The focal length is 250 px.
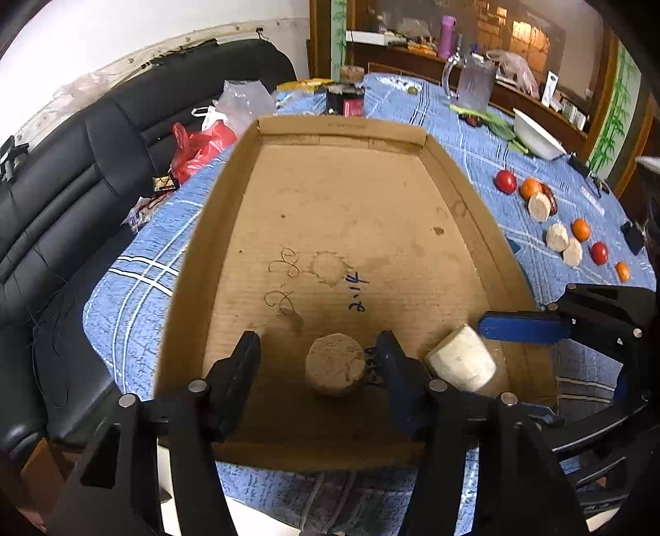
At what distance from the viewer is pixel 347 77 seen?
0.892 feet

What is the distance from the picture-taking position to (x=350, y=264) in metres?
0.168

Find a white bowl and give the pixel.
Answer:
[536, 136]

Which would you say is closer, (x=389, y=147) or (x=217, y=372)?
(x=217, y=372)

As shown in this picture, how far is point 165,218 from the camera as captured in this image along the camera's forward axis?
0.636 feet

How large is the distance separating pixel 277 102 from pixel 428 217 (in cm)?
93.1

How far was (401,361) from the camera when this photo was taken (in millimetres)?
90

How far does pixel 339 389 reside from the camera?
0.095 metres

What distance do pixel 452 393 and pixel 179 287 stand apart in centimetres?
12.7

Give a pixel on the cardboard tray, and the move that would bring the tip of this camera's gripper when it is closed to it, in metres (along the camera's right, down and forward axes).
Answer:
(330,132), offset (0.015, -0.190, 0.127)

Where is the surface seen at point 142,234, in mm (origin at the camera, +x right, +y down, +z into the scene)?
(-158, -32, 189)

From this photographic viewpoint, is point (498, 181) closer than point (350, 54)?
Yes

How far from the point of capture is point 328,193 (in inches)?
8.43

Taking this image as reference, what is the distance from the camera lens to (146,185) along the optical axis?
0.727 meters

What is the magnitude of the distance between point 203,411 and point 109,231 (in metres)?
0.947

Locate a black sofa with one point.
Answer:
(62,173)

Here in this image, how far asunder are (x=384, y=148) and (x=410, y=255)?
165 mm

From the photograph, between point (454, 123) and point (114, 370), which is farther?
point (454, 123)

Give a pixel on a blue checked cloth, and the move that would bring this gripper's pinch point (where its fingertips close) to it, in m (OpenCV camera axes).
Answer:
(136, 263), offset (-0.141, -0.040, 0.031)

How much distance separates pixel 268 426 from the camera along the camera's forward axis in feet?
0.356

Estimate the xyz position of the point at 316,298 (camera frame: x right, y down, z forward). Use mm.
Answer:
(-1, 17, 152)
